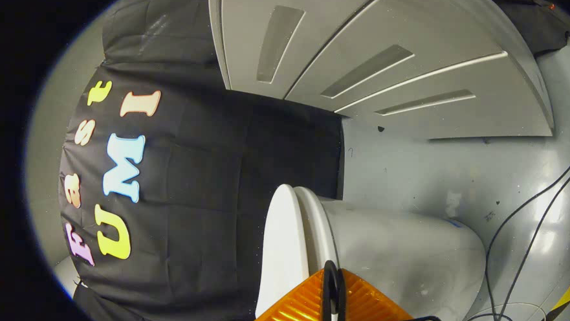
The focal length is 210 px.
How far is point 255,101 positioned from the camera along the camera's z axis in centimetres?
117.0

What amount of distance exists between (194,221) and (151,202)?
0.882 ft

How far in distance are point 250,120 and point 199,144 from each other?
1.008 ft

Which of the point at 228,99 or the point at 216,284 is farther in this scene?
the point at 228,99

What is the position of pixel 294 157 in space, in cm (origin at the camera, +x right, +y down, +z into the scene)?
(4.8, -1.9, 116.3)

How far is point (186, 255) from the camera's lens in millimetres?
908

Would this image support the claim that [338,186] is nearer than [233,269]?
No

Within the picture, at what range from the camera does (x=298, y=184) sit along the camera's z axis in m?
1.136

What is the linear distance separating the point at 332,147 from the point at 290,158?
0.906 feet

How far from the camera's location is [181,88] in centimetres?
108.0

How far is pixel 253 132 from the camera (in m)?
1.134

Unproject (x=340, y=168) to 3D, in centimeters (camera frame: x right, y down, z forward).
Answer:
(32.7, 5.3, 122.1)

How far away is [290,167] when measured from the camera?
1.146m

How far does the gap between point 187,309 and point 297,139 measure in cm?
130.2

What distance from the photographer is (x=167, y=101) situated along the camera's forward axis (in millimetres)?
1049

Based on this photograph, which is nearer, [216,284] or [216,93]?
[216,284]

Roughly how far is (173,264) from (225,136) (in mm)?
817

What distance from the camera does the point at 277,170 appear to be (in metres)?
1.125

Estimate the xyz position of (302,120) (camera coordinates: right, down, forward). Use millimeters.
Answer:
(95, -268, 1223)

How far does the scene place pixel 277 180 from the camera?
111.3 cm

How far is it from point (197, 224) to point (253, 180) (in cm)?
39.3
